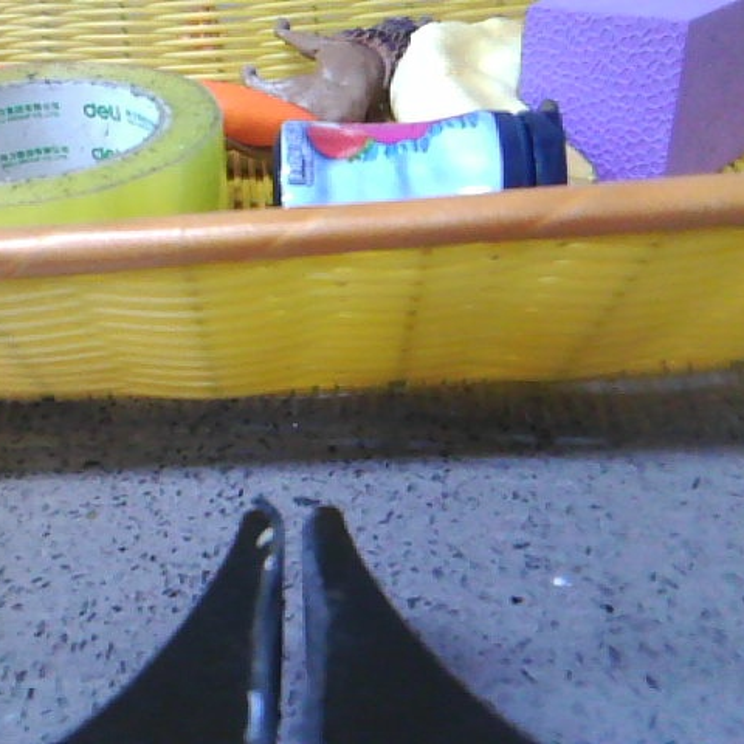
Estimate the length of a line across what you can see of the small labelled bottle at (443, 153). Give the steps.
Real size: about 8.3 cm
Endpoints: (273, 166), (565, 145)
Size in pixels = sqrt((565 - 273)^2 + (166 - 145)^2) = 293 px
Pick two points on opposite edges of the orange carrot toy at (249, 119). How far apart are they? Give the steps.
Real size: about 2.2 cm
Endpoints: (240, 145), (261, 91)
Size in pixels = sqrt((261 - 240)^2 + (145 - 91)^2) = 58 px
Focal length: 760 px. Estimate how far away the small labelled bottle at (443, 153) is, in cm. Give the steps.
Depth = focal length * real size / size in pixels = 760 * 8.3 / 293 = 21.5 cm
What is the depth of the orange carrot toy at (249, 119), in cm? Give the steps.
Depth = focal length * real size / size in pixels = 760 * 2.2 / 58 = 28.8 cm
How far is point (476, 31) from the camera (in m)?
0.314
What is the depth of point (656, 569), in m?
0.162
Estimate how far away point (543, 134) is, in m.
0.216
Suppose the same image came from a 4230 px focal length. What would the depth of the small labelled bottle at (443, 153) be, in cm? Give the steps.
Depth = focal length * real size / size in pixels = 4230 * 8.3 / 293 = 119.8 cm
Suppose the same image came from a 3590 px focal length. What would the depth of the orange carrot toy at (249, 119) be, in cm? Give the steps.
Depth = focal length * real size / size in pixels = 3590 * 2.2 / 58 = 136.2 cm
